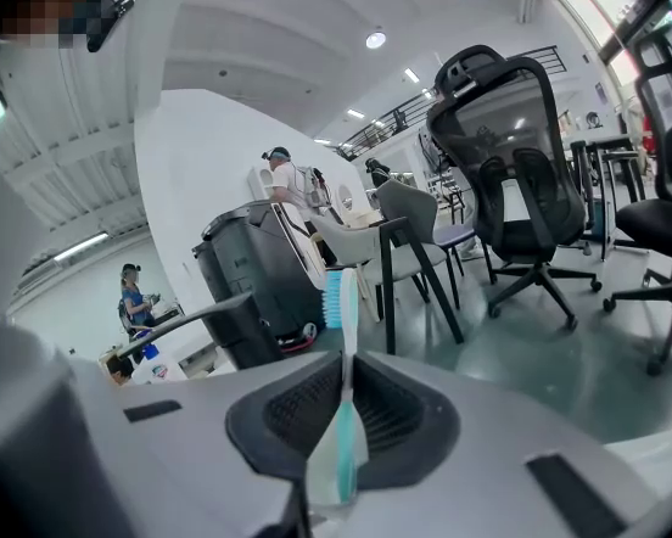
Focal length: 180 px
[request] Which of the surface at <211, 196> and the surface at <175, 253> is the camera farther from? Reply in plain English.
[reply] The surface at <211, 196> lies farther out.
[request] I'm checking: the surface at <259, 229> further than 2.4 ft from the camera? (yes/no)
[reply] Yes.
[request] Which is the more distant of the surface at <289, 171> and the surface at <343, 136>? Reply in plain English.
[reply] The surface at <343, 136> is further.
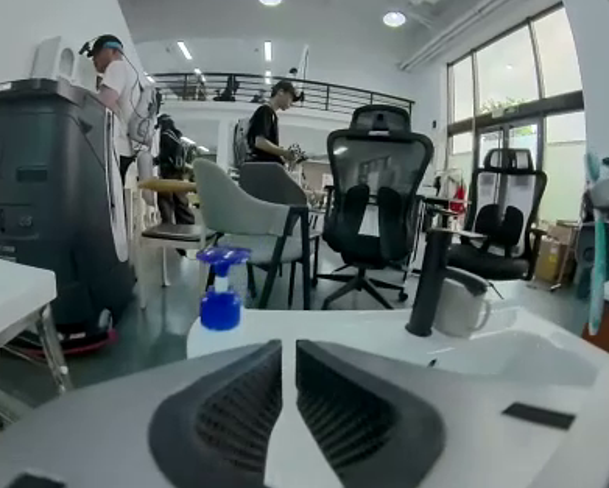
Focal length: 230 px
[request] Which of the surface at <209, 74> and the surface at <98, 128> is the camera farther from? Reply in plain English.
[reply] The surface at <209, 74> lies farther out.
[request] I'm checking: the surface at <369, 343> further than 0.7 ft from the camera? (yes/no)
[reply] Yes.
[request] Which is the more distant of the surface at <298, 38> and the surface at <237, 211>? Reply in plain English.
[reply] The surface at <298, 38> is further.
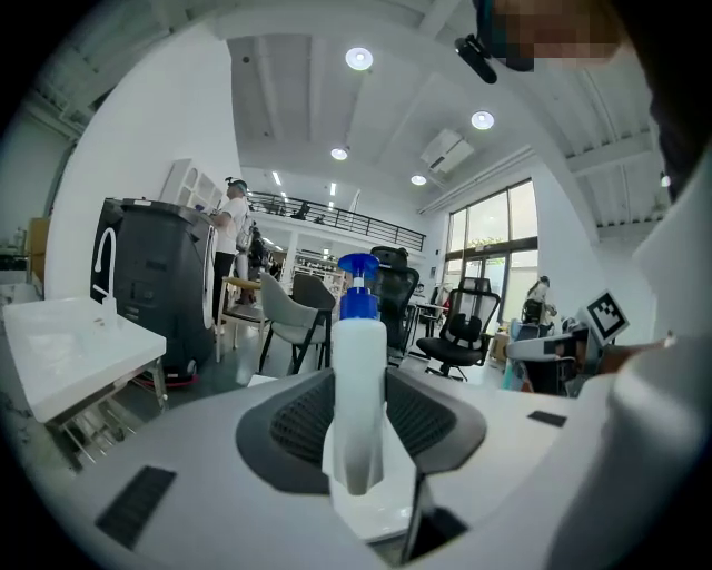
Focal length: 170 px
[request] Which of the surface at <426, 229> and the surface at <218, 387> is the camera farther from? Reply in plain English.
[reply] The surface at <426, 229> lies farther out.
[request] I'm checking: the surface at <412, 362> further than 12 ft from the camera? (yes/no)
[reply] No.
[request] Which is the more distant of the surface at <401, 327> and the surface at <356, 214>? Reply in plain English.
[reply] The surface at <356, 214> is further.
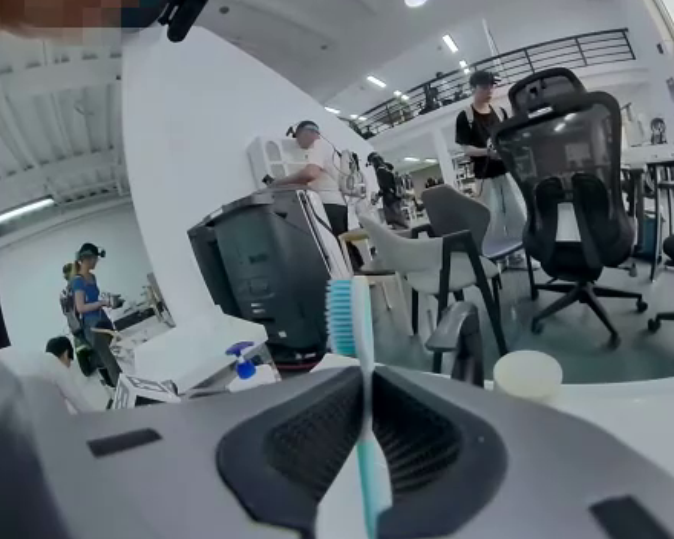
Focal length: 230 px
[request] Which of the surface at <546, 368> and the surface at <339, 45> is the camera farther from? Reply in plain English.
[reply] The surface at <339, 45> lies farther out.
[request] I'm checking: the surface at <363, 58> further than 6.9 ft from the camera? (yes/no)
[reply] Yes.
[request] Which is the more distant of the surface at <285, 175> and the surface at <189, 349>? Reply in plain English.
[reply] The surface at <285, 175> is further.
